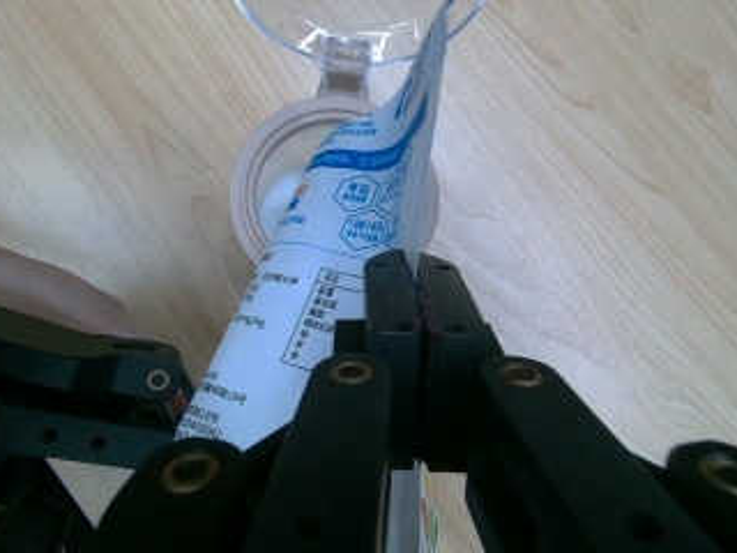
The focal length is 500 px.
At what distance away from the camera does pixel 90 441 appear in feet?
0.37

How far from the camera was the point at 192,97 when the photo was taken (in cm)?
28.0

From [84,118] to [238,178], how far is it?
0.15 metres

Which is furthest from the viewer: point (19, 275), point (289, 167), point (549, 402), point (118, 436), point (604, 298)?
point (604, 298)

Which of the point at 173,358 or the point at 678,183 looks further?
the point at 678,183

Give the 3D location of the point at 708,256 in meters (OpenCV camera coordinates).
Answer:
(0.203, -0.012, 0.299)

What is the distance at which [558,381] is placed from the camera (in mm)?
71

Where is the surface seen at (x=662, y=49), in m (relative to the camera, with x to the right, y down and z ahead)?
(0.184, -0.142, 0.312)

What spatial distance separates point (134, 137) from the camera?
274mm

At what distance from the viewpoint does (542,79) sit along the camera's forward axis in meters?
0.30

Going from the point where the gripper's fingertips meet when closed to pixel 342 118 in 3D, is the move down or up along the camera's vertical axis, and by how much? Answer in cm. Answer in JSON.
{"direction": "up", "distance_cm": 6.7}

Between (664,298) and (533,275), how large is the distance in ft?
0.27

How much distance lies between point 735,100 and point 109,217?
0.38 m

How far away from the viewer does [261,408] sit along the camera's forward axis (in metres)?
0.12

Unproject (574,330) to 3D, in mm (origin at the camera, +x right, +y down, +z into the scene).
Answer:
(117, 31, 285)

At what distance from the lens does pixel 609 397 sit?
0.28 meters

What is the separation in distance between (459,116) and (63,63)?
22.5 cm

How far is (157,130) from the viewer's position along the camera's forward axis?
27.6 cm

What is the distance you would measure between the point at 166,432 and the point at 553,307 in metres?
0.23

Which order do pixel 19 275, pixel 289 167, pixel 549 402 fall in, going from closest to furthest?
pixel 549 402
pixel 19 275
pixel 289 167

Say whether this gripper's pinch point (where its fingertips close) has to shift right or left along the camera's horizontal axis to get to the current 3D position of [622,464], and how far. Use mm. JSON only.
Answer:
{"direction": "right", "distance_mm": 20}

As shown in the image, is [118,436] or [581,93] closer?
[118,436]

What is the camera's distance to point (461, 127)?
11.54 inches

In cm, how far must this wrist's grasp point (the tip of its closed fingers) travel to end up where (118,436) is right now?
7.1

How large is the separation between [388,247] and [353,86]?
0.297 ft

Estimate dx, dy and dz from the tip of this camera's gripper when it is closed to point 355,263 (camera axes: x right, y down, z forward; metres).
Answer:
(-0.011, -0.010, 0.015)

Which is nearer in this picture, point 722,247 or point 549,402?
point 549,402
